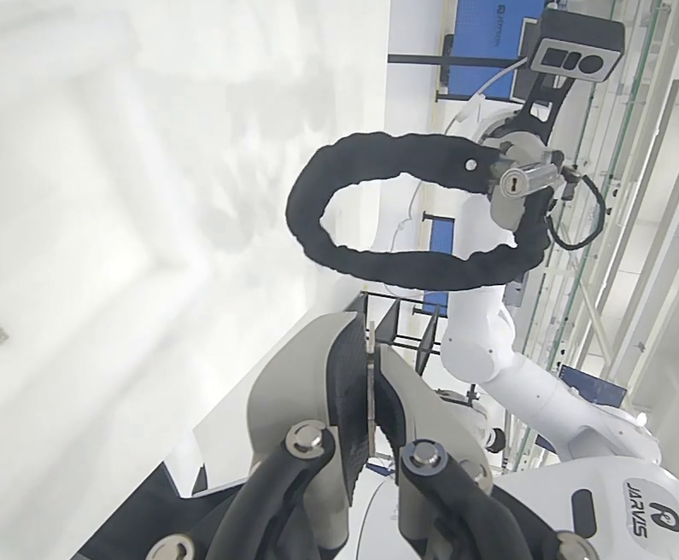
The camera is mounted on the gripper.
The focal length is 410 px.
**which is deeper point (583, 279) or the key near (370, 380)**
point (583, 279)

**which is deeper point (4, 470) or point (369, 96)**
point (369, 96)

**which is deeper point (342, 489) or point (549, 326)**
point (549, 326)

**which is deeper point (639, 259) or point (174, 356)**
point (639, 259)

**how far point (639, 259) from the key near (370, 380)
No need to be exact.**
5.96m

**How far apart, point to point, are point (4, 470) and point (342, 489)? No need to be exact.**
0.20m

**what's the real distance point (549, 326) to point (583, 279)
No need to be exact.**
0.79m

